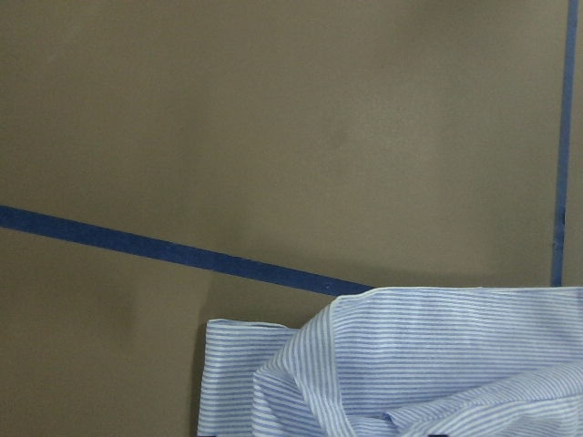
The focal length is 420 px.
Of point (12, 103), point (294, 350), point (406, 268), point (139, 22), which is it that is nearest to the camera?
point (294, 350)

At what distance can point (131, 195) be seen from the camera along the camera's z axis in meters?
0.21

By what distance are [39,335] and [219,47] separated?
0.17m

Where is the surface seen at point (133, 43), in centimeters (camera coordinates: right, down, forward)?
(-8.2, -9.3, 22.0)

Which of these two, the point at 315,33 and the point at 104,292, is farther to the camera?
the point at 315,33

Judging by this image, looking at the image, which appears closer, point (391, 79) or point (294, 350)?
point (294, 350)

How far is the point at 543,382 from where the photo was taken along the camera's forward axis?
233mm

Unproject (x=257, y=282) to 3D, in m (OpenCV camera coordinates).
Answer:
(-0.018, 0.033, 0.224)

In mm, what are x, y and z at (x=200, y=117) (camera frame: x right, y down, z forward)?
(-49, -55, 226)

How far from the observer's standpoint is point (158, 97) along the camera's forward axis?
0.22 m

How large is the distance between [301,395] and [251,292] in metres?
0.06

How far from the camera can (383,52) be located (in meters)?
0.27

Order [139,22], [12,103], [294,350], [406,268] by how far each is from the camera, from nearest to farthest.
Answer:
[294,350], [12,103], [139,22], [406,268]

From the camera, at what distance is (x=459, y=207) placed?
10.65 inches

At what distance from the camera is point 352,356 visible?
214 millimetres

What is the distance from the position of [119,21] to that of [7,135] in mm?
80

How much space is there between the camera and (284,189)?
235 millimetres

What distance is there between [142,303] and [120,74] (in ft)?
0.38

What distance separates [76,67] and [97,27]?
0.97 inches

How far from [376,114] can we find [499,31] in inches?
4.93

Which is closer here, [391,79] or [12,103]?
[12,103]

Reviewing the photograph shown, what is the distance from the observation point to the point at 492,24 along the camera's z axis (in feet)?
0.98

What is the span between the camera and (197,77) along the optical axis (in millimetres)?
228
